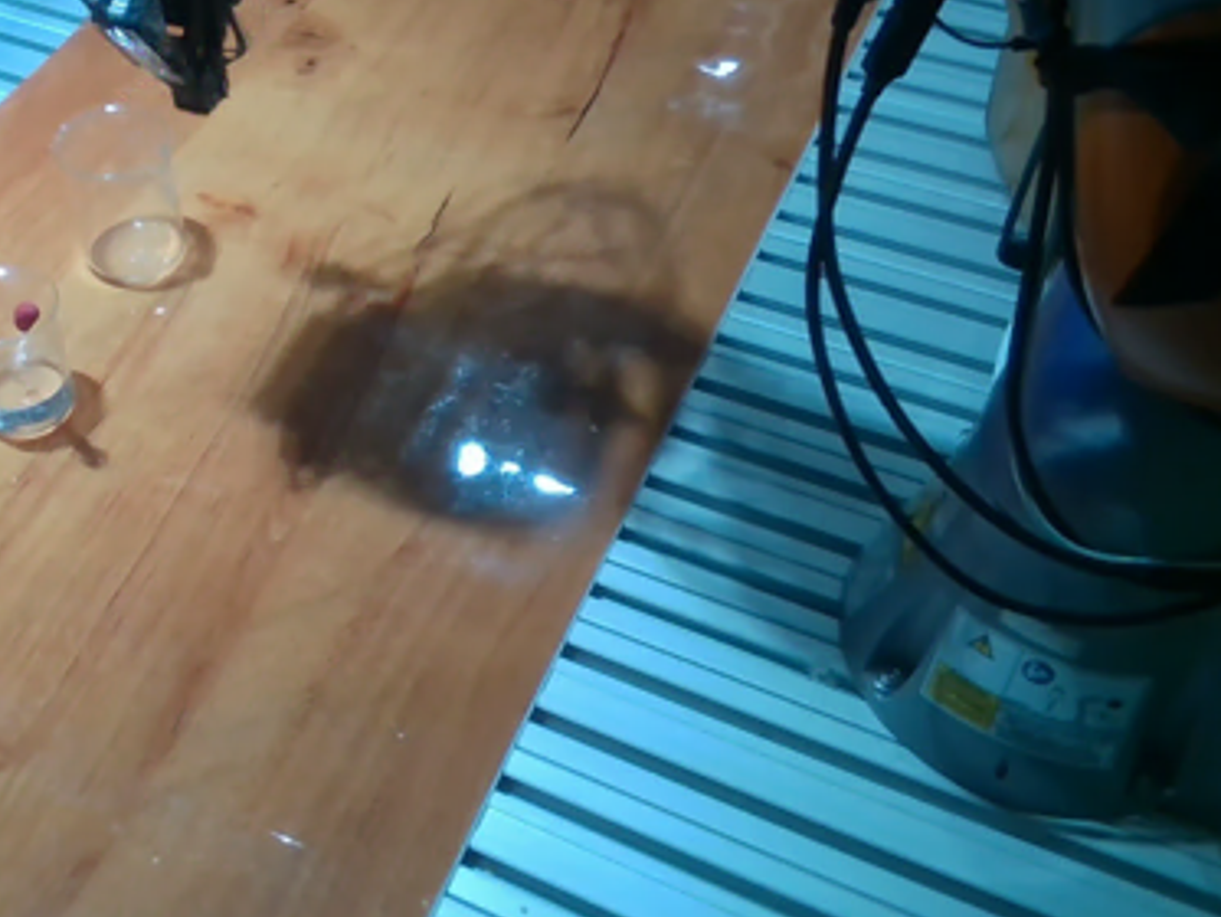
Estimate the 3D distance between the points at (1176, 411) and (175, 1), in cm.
50.3
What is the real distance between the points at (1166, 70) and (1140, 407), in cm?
12.1
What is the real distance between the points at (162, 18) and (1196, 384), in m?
0.52
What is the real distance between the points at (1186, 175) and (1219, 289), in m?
0.04
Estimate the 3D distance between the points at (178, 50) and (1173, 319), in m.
0.49
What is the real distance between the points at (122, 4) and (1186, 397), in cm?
50.4
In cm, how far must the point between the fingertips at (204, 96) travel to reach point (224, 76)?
1.7
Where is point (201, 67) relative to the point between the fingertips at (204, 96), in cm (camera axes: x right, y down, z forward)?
0.2, -0.9, -3.4
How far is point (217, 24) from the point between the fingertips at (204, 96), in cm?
4.8
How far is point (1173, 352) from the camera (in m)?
0.50
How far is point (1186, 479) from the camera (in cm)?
54.9
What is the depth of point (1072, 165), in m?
0.51
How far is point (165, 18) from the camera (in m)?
0.79
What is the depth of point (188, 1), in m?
0.77
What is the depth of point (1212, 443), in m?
0.52
